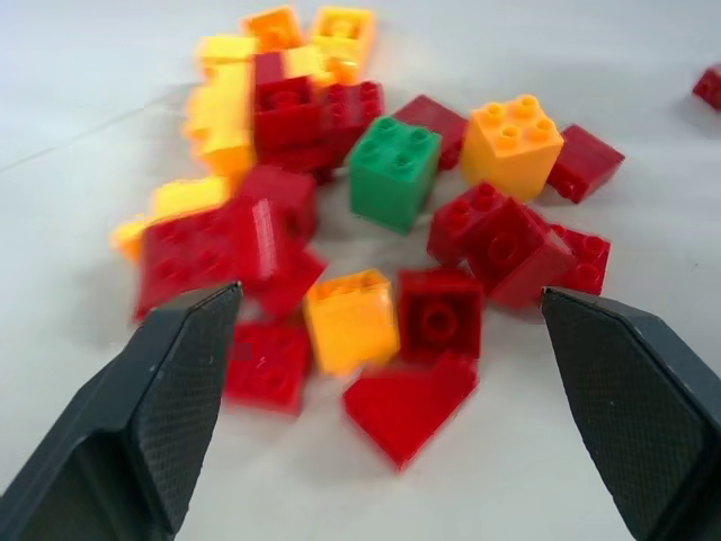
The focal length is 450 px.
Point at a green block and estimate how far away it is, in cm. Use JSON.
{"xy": [393, 168], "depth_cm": 18.0}
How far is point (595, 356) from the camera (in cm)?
8.1
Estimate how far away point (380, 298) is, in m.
0.160
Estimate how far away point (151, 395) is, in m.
0.061
